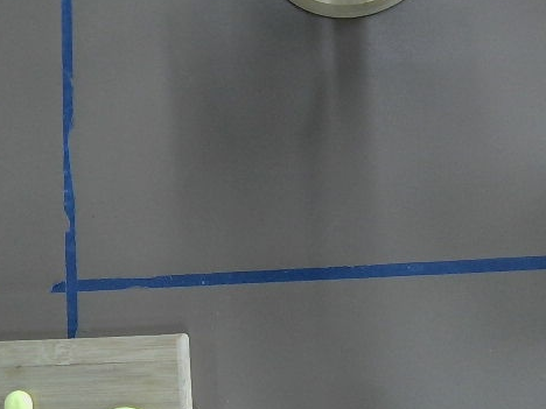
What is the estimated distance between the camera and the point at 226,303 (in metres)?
0.429

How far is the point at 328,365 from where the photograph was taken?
1.348 ft

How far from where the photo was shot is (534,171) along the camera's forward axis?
1.309ft

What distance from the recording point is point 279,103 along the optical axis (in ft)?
1.433

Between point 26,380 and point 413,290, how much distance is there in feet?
1.036

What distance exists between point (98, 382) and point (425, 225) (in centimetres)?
28.3

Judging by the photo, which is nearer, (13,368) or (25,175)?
(13,368)

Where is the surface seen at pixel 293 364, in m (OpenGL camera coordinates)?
(0.016, -0.125, -0.415)

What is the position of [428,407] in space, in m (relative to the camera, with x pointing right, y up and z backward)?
(0.117, -0.152, -0.396)

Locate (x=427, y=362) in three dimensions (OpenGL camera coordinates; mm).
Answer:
(116, -119, -399)

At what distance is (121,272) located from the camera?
17.55 inches

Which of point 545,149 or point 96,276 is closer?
point 545,149

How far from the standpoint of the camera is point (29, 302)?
45.7cm

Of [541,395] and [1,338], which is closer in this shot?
[541,395]

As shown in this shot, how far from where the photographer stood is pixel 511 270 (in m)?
0.395

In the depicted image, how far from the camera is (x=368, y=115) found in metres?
0.424

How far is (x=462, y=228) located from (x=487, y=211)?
0.022m

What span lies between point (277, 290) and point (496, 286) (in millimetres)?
165

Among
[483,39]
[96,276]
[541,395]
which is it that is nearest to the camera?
[541,395]

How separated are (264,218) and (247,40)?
0.147m

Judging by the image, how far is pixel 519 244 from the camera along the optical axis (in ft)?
1.299

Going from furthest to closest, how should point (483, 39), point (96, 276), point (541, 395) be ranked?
point (96, 276) > point (483, 39) > point (541, 395)

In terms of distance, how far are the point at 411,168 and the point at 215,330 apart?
20.0 centimetres
